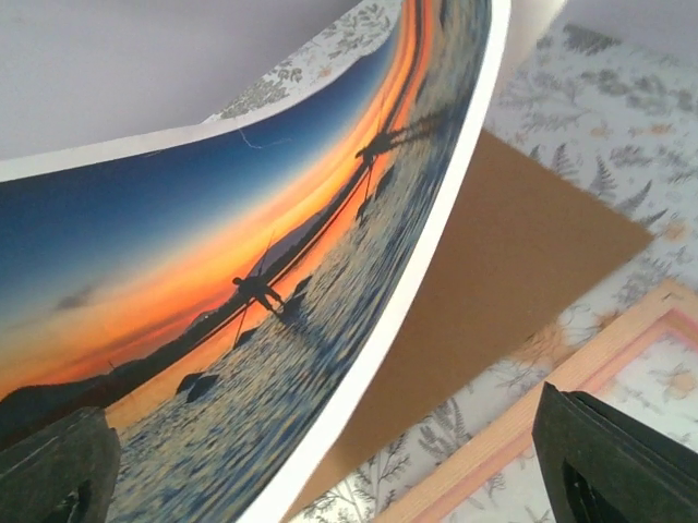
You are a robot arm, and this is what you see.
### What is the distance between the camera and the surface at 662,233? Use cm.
Approx. 34 centimeters

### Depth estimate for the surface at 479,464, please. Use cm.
Approx. 28 centimeters

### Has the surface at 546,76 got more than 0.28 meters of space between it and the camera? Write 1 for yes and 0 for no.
1

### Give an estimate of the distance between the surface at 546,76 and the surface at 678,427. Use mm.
Approx. 316 millimeters

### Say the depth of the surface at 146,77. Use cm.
Approx. 58 centimeters

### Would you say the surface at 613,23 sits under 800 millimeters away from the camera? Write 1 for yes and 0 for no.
1

